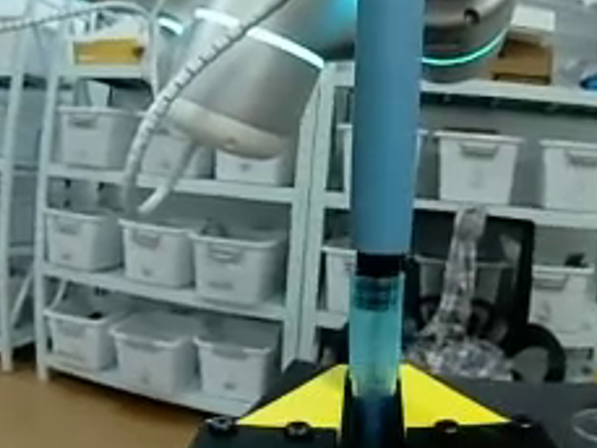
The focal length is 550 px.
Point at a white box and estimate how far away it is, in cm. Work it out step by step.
Pixel: (577, 186)
Edges: (574, 209), (580, 144)
Size in pixels = √((580 - 574)² + (209 - 144)²) = 65 px
True size ≈ 22.1 cm
Depth = focal length × true size / size in pixels = 550 × 22.1 / 65 = 187.0 cm
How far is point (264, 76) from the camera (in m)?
0.352
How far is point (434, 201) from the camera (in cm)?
183.0
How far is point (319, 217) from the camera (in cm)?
185.3
